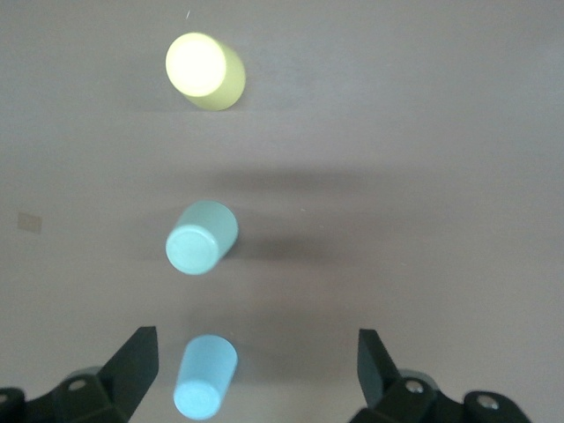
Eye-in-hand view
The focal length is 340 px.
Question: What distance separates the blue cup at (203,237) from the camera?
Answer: approx. 35.1 cm

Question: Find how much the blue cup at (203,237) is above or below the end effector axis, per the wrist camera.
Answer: up by 1.2 cm

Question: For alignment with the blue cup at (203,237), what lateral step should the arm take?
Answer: left by 7.1 cm

